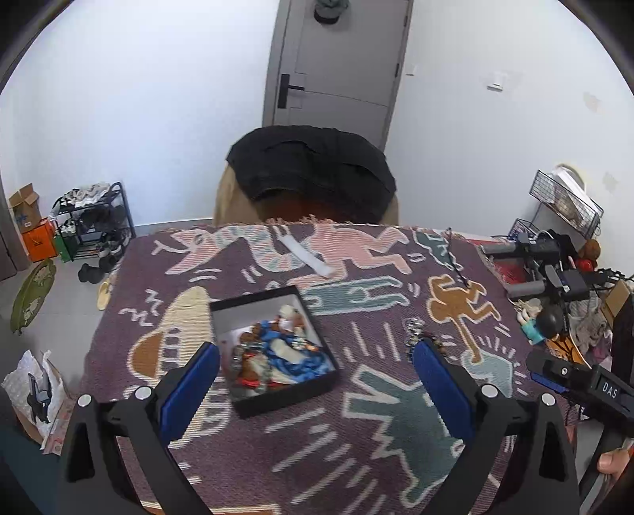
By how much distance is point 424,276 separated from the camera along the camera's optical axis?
429 mm

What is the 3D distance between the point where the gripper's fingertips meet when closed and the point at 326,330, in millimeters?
188

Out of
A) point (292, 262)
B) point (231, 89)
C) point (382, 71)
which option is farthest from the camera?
point (382, 71)

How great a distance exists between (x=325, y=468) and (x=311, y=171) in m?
0.619

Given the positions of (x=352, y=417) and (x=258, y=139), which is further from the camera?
(x=258, y=139)

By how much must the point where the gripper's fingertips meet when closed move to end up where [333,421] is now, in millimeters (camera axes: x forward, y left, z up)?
(92, -17, -124)

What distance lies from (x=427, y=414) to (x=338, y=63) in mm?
1746

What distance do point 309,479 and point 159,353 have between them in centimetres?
22.3

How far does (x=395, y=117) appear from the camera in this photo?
1420 millimetres

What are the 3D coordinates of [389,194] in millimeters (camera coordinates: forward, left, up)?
(657, -208, 221)

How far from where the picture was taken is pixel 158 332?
0.263 m

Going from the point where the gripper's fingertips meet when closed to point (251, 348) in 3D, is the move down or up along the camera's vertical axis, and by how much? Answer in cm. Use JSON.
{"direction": "down", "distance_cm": 4.9}

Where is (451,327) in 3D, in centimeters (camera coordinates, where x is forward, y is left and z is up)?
(34.2, -21.5, -9.0)

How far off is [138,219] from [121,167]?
453 millimetres

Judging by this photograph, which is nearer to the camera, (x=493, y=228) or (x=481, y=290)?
(x=481, y=290)

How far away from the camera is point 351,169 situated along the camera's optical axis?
2.042 ft

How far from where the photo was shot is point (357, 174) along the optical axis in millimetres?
625

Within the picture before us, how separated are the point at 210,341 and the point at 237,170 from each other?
41.4 centimetres

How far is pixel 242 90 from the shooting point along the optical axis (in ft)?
3.731

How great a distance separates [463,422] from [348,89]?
1752 mm

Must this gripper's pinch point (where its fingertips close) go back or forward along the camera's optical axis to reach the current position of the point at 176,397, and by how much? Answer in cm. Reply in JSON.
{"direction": "back", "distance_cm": 6.3}

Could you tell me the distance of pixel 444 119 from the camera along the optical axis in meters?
1.000

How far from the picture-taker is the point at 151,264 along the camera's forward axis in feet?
1.133

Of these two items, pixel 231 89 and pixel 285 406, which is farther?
pixel 231 89

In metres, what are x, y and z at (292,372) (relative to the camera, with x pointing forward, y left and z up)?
(0.229, 0.025, -0.102)

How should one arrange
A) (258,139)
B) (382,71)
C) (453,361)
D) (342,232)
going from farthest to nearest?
1. (382,71)
2. (258,139)
3. (342,232)
4. (453,361)

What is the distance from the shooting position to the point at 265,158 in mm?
540
